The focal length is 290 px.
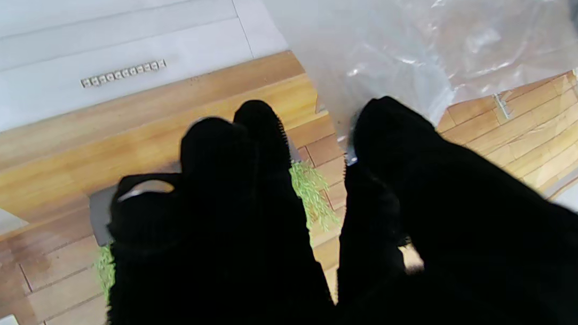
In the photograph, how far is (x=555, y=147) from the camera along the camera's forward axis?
49.7cm

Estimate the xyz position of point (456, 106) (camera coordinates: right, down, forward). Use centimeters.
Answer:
(25.4, -8.5, 44.3)

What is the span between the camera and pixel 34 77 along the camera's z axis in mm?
258

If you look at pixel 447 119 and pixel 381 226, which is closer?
pixel 381 226

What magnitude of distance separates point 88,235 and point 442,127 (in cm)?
46.2

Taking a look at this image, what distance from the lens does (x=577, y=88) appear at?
0.53 m

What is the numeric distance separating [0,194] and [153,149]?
13.6cm

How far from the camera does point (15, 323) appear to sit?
0.26 m

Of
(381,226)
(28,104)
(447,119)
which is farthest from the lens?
(447,119)

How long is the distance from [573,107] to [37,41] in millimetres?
791

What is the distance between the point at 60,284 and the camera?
27.0 cm

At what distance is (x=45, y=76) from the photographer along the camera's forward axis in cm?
26.1

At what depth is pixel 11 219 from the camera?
26.1 centimetres

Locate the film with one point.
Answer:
(396,22)

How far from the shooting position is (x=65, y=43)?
0.861ft

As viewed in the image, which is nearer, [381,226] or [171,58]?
[381,226]

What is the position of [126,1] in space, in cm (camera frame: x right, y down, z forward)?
(-16.0, -15.9, 27.7)

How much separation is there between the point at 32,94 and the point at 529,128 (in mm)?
671
